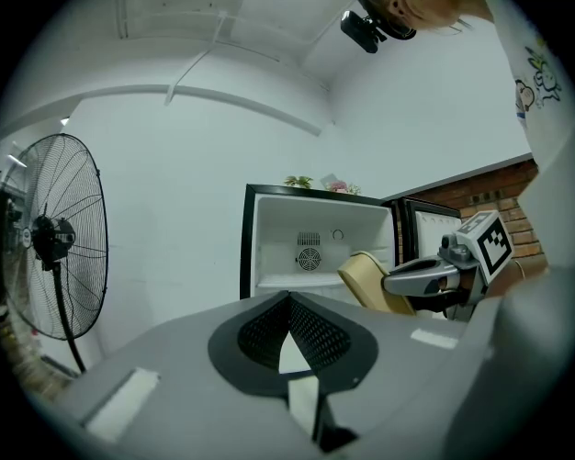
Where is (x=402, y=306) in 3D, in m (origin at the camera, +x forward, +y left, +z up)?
(0.160, -0.176, -0.118)

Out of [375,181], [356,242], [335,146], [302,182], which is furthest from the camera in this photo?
[335,146]

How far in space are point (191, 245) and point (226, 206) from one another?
26.5 cm

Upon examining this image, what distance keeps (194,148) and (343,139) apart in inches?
46.60

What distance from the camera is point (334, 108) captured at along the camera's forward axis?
1156 millimetres

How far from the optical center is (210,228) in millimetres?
642

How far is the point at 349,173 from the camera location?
102.3 centimetres

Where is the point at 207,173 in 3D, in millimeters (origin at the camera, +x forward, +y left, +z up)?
(655, 433, 306)

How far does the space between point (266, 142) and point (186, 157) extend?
20.22 inches

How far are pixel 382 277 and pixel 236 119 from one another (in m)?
1.111

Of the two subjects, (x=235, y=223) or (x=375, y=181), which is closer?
(x=235, y=223)

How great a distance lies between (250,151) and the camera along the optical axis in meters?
0.778

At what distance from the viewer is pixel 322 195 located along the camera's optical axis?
1.022ft

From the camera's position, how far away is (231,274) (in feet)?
2.158

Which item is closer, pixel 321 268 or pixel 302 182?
pixel 302 182

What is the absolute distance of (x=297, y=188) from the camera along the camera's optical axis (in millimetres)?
303

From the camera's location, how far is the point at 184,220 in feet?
1.927

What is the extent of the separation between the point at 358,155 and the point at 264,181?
2.519 ft

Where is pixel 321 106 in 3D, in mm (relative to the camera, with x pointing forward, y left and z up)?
(1092, -335, 1239)

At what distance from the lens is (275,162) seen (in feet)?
2.774

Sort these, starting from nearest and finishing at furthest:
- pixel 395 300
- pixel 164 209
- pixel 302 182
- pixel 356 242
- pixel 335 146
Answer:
pixel 395 300 → pixel 302 182 → pixel 356 242 → pixel 164 209 → pixel 335 146

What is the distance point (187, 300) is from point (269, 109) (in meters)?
1.336

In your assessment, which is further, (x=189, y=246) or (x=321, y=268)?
(x=189, y=246)
